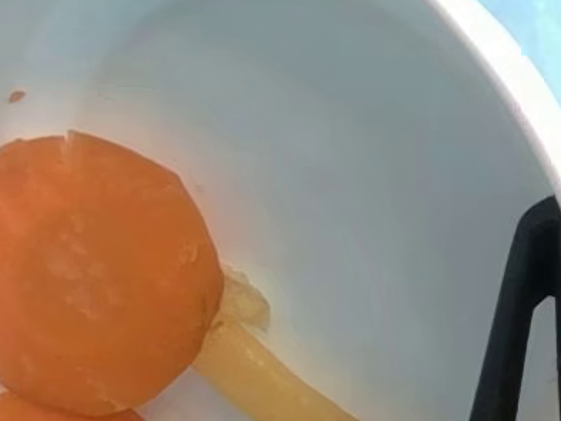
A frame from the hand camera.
Distance of the dish at 107,93 from the lens (inches)? No need to be exact.
6

Check whether the distance from the camera to the spot at 160,220 exceeds 4.5 inches.
yes

Camera distance of the spot at 117,32 (inches)? No need to be exact.
6

Say the depth of the spot at 73,170. [inches] No need to be exact.
6

